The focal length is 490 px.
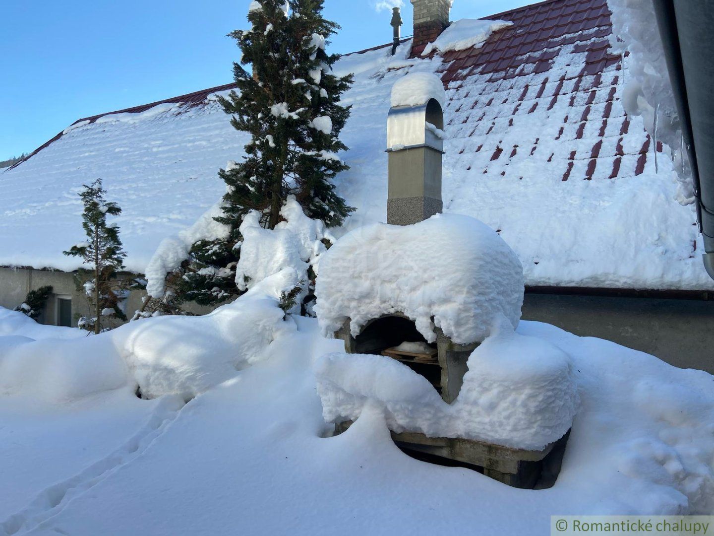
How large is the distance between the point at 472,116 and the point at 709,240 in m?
6.57

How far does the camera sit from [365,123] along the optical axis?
10547mm

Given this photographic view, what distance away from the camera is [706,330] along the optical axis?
512 cm

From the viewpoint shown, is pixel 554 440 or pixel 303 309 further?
pixel 303 309

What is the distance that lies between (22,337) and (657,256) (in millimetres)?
7353

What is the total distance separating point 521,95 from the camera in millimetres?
8844

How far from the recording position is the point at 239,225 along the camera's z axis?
772cm

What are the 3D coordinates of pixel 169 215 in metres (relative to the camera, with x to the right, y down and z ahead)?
(-3.78, -1.05, 9.81)

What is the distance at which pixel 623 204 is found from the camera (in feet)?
19.0

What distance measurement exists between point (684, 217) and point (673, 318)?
1138mm

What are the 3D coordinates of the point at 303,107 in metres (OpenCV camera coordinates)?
(-0.84, -2.52, 7.64)

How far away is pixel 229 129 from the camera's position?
1277 cm

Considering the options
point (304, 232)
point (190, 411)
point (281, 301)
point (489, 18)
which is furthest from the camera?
point (489, 18)

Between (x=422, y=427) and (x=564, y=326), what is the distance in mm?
2955

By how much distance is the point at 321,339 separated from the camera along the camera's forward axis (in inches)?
217

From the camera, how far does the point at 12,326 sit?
897cm

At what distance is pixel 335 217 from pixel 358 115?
165 inches

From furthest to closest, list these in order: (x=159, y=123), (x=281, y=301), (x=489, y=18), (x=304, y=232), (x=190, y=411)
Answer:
(x=159, y=123), (x=489, y=18), (x=304, y=232), (x=281, y=301), (x=190, y=411)

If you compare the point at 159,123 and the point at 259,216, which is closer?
the point at 259,216

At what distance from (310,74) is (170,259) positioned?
12.0ft

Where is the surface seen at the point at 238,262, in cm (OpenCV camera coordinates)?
(-179, -9, 736)

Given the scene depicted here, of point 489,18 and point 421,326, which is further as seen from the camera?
point 489,18

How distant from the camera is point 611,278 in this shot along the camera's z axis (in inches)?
203
